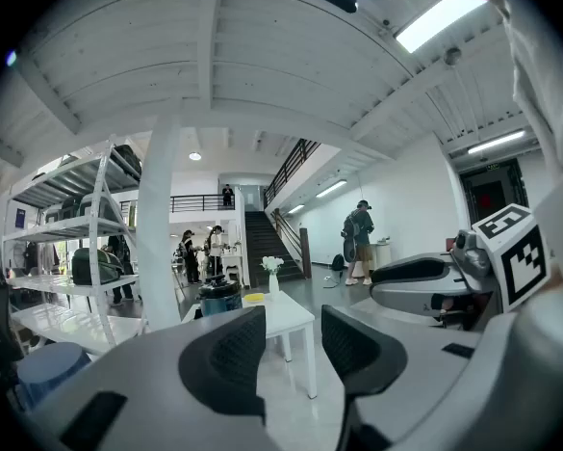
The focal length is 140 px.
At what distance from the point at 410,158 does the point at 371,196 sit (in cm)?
120.9

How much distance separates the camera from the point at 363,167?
316.2cm

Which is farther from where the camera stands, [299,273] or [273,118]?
[299,273]

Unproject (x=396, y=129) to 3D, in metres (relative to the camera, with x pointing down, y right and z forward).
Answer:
(-1.668, 1.894, 1.805)

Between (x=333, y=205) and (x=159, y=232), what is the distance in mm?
4291

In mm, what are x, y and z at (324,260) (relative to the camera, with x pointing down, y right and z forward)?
(1221, 1500, 4810)

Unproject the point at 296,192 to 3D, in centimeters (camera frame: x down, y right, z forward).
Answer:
(-97.5, 44.3, 418.6)

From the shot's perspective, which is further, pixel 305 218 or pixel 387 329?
pixel 305 218

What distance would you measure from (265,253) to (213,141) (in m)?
6.054

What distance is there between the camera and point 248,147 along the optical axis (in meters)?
7.251

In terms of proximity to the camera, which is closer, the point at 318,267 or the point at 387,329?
the point at 387,329

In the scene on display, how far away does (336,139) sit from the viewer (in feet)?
6.343

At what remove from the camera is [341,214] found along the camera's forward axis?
404.0cm

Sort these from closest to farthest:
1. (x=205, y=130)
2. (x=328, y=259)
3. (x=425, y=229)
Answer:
1. (x=425, y=229)
2. (x=328, y=259)
3. (x=205, y=130)

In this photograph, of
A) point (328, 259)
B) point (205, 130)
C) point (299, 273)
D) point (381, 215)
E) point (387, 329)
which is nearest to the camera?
point (387, 329)

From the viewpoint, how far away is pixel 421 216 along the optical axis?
196.4cm

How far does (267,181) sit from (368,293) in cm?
739.8

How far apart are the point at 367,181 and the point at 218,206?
6.388 m

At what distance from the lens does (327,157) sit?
2.502 meters

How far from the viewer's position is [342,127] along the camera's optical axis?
6.292ft

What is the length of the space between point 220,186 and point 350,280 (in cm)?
731.9

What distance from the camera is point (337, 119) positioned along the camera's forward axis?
1.803m

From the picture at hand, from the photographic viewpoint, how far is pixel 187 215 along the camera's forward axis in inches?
249.01
